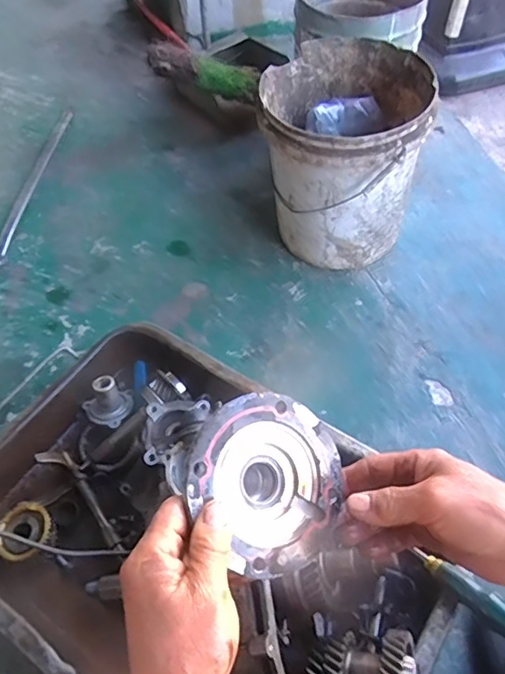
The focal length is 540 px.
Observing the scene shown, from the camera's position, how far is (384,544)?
1.311 ft

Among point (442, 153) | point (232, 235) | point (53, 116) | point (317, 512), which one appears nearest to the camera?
point (317, 512)

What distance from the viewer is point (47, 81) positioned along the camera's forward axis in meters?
1.492

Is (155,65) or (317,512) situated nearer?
(317,512)

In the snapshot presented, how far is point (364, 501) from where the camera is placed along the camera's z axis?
35.8cm

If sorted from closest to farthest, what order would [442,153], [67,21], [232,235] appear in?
[232,235]
[442,153]
[67,21]

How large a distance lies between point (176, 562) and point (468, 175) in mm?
1163

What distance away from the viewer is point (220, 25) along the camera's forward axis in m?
1.495

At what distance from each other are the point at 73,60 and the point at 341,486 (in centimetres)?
156.7

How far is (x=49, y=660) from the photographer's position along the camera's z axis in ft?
2.051

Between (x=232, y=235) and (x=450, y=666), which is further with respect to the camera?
(x=232, y=235)

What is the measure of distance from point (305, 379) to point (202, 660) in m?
0.679

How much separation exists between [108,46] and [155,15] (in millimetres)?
160

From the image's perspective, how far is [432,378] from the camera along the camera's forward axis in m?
0.935

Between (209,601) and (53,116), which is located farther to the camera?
(53,116)

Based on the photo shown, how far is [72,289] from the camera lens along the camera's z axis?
1079 mm

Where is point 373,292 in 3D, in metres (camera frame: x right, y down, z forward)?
(0.234, -0.085, 1.041)

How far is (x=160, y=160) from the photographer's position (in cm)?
127.0

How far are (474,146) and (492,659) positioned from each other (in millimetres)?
1044

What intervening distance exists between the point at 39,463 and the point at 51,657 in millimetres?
272

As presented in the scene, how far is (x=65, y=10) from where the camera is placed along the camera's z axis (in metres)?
1.740

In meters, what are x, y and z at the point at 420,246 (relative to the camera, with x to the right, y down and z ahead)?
(0.340, -0.184, 1.094)

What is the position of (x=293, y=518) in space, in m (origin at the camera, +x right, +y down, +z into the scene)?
(0.028, 0.122, 0.365)
